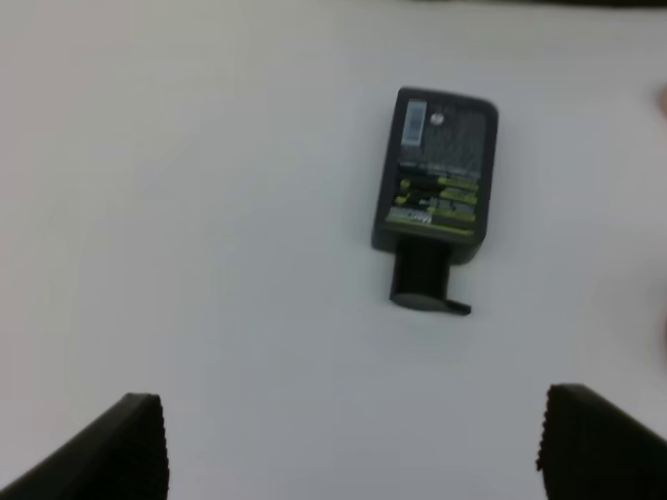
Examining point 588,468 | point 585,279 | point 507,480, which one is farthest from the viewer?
point 585,279

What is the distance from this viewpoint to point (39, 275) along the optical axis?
375mm

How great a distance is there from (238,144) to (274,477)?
0.678 ft

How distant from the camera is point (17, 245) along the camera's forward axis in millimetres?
381

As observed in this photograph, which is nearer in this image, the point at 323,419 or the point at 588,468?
the point at 588,468

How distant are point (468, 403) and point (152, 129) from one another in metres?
0.261

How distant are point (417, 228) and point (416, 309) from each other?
0.050 meters

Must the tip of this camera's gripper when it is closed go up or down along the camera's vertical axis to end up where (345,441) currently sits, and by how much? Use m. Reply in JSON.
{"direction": "down", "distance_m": 0.072}

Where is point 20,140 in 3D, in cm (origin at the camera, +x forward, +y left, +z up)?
(40.7, 20.3, 7.3)

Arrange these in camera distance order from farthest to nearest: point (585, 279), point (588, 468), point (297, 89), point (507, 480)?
point (297, 89)
point (585, 279)
point (507, 480)
point (588, 468)

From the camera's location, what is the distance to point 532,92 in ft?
1.429

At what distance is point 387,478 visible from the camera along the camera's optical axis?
33.9 centimetres

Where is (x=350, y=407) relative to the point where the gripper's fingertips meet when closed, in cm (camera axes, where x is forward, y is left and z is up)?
(22.9, -0.3, -5.5)

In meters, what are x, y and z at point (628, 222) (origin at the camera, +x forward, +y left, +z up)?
(0.400, -0.182, 0.020)

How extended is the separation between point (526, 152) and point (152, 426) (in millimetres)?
357

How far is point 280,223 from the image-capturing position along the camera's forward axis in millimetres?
392

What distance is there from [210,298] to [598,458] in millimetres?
296

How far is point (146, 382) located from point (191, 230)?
9.4cm

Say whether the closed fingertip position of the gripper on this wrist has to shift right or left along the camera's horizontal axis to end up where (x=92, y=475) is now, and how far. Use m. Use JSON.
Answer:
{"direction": "left", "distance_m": 0.038}

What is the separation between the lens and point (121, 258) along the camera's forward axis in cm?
38.0

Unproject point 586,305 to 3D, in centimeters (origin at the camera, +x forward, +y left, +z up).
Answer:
(37.8, -14.7, -3.1)

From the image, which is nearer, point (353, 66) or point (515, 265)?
point (515, 265)

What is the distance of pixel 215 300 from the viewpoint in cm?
37.2

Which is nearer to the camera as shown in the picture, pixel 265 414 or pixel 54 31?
pixel 265 414

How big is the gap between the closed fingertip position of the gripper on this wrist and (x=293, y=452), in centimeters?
23.4

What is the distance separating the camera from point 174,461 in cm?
34.0

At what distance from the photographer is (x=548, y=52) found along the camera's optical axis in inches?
17.69
